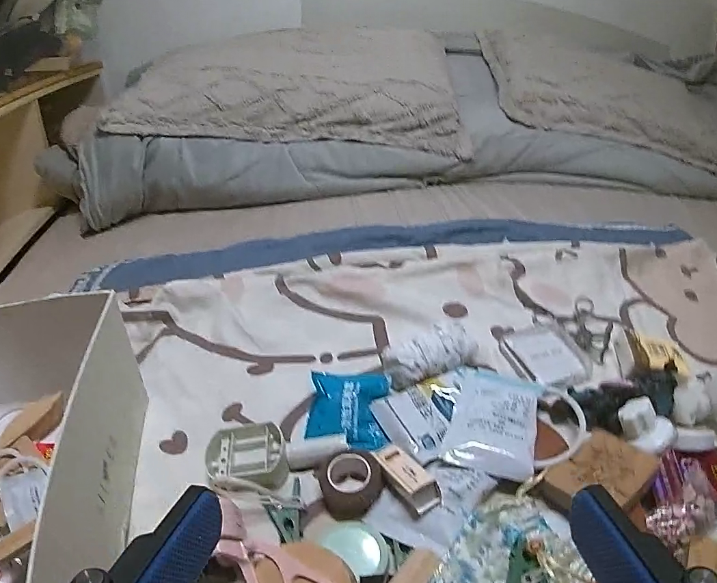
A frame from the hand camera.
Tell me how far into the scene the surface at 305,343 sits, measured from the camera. 400 millimeters
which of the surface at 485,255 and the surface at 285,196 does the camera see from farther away The surface at 285,196
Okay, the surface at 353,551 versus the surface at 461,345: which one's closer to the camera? The surface at 353,551
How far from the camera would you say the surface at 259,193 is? 694 millimeters
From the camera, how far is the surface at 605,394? 287 millimeters
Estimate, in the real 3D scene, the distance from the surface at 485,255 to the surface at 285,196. 378 millimeters
